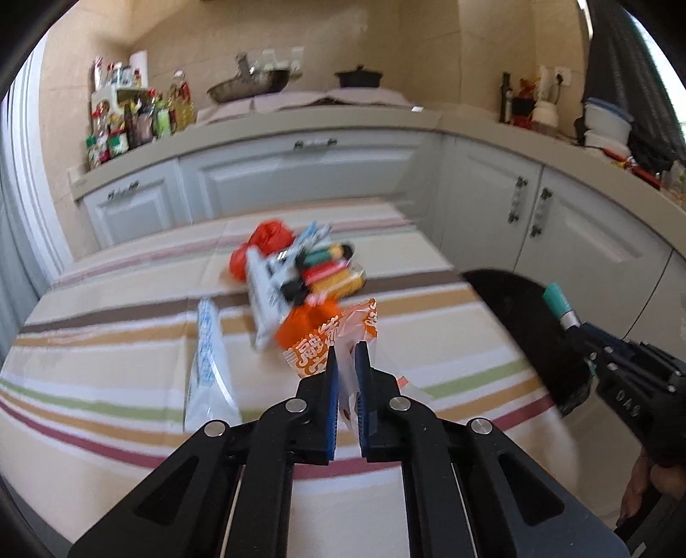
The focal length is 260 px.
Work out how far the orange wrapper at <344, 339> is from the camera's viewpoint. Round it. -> Maybe 0.12 m.
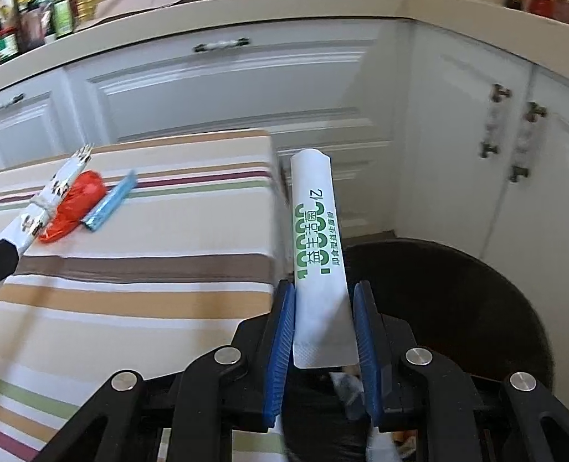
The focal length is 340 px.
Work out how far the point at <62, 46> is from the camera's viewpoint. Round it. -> Maybe 0.56 m.
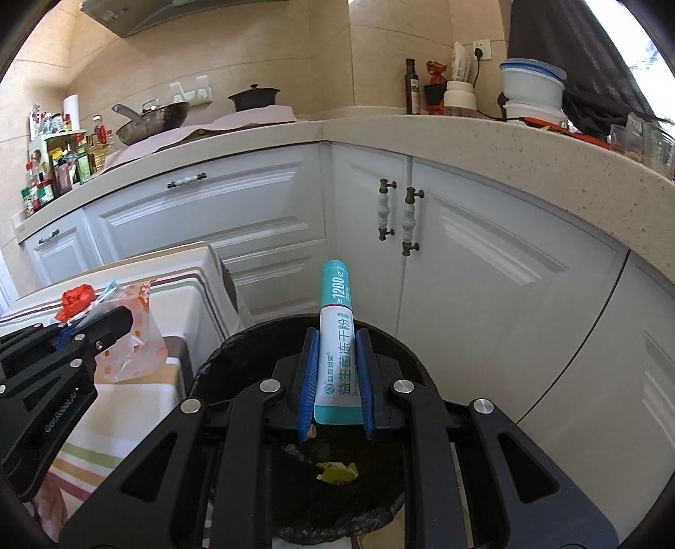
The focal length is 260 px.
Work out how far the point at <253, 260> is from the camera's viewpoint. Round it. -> Maybe 0.81 m.
